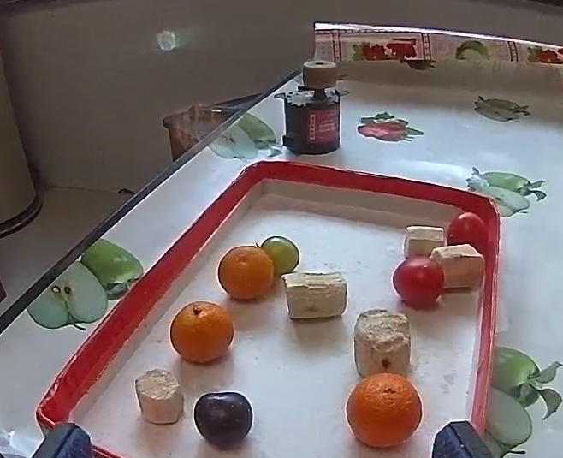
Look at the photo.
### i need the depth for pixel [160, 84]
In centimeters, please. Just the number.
181.3

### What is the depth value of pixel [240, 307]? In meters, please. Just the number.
0.336

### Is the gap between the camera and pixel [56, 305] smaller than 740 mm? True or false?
True

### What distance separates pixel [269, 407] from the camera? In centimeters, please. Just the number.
26.4

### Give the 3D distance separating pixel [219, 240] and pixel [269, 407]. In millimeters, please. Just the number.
164

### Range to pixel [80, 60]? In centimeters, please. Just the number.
184.6

